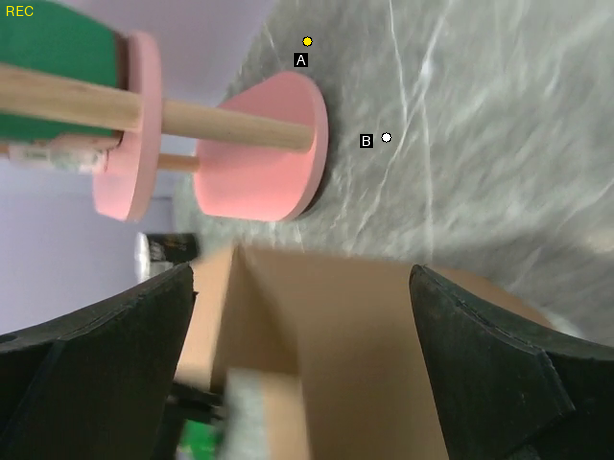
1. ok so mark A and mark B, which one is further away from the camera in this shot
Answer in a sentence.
Looking at mark A and mark B, the one further back is mark A.
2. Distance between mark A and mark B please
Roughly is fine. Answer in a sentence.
The 3D distance between mark A and mark B comes to 194mm.
